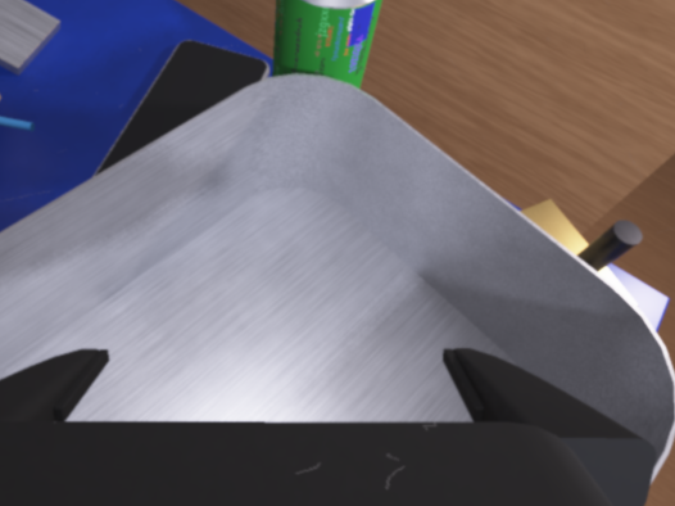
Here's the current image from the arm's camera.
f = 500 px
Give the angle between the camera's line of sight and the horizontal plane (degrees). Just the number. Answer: 61
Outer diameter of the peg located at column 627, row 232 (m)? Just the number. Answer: 0.014
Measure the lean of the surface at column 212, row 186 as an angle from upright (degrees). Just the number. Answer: 0
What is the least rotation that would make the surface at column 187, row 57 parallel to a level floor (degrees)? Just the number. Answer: 0
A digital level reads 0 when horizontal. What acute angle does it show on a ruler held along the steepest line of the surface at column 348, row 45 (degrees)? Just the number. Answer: 90
